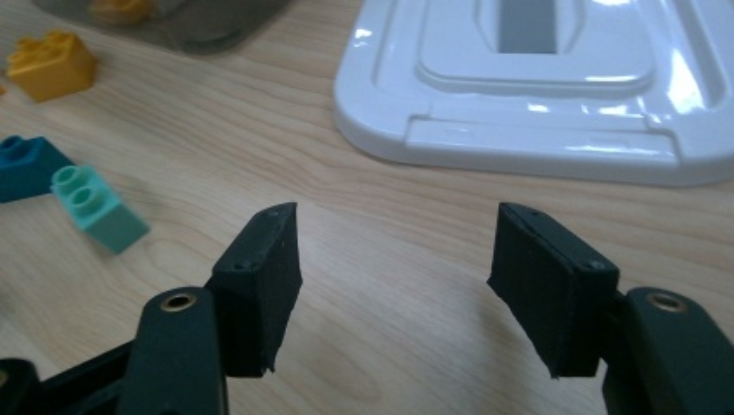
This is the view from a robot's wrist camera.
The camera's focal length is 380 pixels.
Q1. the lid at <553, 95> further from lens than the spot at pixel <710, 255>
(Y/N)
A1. Y

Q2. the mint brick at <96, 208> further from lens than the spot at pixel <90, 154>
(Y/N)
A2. N

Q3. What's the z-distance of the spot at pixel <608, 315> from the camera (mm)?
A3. Looking through the camera, the spot at pixel <608, 315> is about 67mm away.

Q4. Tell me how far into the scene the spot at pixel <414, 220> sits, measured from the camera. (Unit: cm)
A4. The spot at pixel <414, 220> is at a depth of 13.6cm.

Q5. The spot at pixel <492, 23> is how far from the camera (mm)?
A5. The camera is separated from the spot at pixel <492, 23> by 181mm.

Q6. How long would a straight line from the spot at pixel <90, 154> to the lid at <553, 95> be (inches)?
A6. A string stretched from the spot at pixel <90, 154> to the lid at <553, 95> would measure 8.4in.

